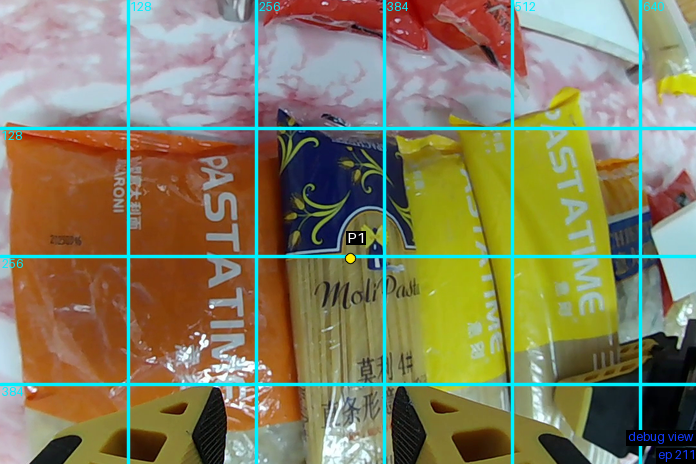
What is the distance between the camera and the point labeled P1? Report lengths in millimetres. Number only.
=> 201
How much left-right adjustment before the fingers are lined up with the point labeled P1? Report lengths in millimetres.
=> right: 30
